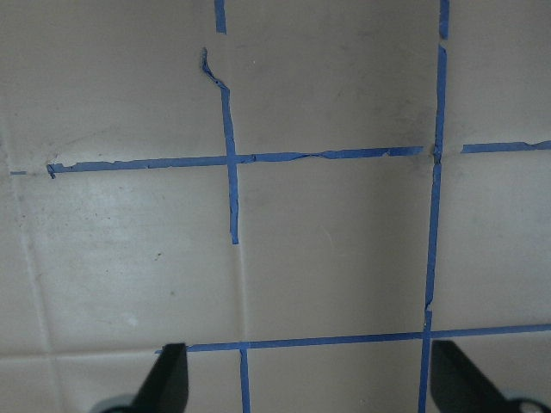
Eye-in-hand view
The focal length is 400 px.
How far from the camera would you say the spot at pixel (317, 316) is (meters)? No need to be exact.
0.50 m

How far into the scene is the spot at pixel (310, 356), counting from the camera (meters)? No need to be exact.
0.52 m

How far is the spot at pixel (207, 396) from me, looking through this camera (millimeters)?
527 mm

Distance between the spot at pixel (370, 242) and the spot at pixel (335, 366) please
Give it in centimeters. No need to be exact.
18 cm

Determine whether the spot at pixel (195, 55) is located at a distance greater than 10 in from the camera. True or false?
true

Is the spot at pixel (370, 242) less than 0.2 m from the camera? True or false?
false

